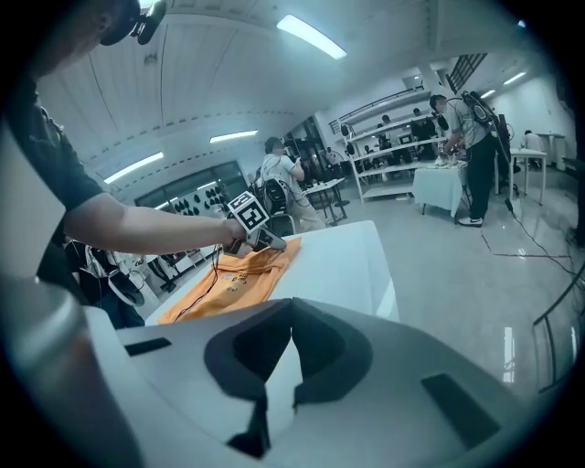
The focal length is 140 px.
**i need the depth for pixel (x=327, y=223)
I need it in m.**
2.54 meters.

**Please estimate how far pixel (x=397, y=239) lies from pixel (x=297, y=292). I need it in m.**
1.70 meters.

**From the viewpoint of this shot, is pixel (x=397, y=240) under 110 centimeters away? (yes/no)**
No.

